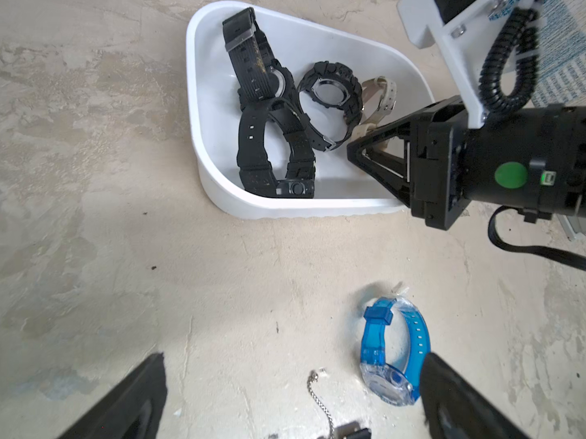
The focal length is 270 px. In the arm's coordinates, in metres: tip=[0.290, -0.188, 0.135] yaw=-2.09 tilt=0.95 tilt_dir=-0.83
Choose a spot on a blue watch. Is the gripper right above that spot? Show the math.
Blue watch: pixel (387, 380)
Going straight down, the gripper lands at: (229, 350)
Offset right in the image ≈ 0.112 m
Offset up in the image ≈ -0.020 m
Image right, in the arm's axes = (cos(yaw), sin(yaw)) = (cos(-2.09), sin(-2.09)) = (-0.496, -0.868)
Image up, in the arm's axes = (-sin(yaw), cos(yaw)) = (0.868, -0.496)
Move = offset right · image right + offset up · image up = 0.112 · (-0.496, -0.868) + (-0.020) · (0.868, -0.496) = (-0.073, -0.087) m
Goal = tip + move = (0.290, -0.188) + (-0.073, -0.087) = (0.217, -0.275) m
Distance to move = √((-0.073)² + (-0.087)²) = 0.114 m
Lined up (within 0.02 m)? 0.114 ≥ 0.02, so no
